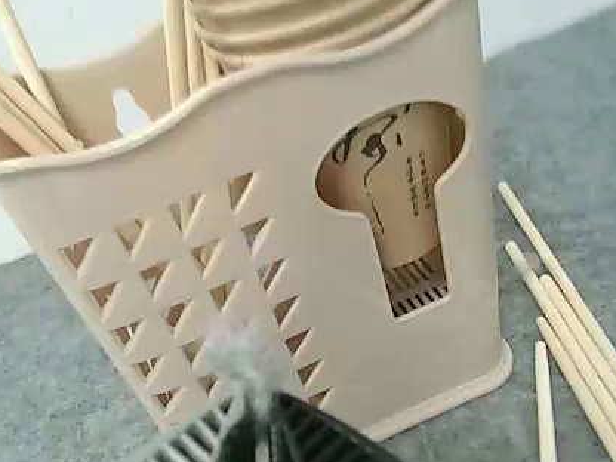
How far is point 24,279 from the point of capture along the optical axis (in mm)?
432

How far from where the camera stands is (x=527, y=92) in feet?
1.453

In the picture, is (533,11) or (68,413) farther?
(533,11)

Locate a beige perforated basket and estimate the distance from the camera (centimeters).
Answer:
(252, 221), 19.1 centimeters

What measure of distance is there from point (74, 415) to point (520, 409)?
205mm

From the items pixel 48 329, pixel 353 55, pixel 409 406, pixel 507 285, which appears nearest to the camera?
pixel 353 55

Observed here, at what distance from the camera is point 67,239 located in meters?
0.178

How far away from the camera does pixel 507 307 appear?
29.7cm

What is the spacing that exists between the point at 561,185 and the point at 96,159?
0.266m

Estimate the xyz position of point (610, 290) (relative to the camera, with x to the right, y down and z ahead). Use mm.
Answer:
(132, 26, 289)

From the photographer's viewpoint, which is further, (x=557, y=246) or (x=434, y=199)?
(x=557, y=246)

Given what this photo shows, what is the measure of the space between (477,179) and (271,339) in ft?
0.273

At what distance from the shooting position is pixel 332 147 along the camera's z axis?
0.187m

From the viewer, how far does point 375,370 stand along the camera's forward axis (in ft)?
0.789

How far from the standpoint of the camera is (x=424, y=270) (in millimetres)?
230

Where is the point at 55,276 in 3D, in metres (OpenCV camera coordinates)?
(-0.070, 0.013, 0.187)

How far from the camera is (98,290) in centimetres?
19.4

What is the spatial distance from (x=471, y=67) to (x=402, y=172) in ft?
0.117
